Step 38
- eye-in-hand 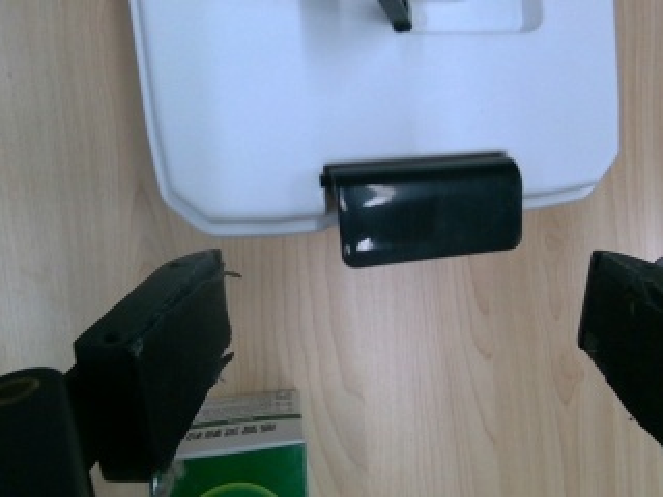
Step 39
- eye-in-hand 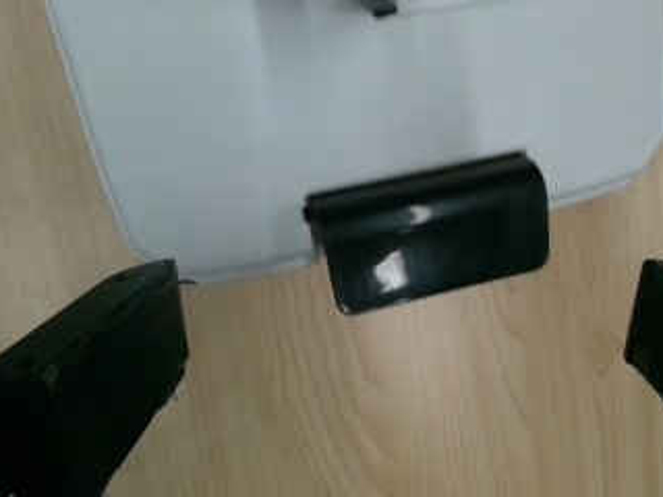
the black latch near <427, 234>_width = 0.036 m
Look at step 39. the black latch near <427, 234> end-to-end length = 0.066 m
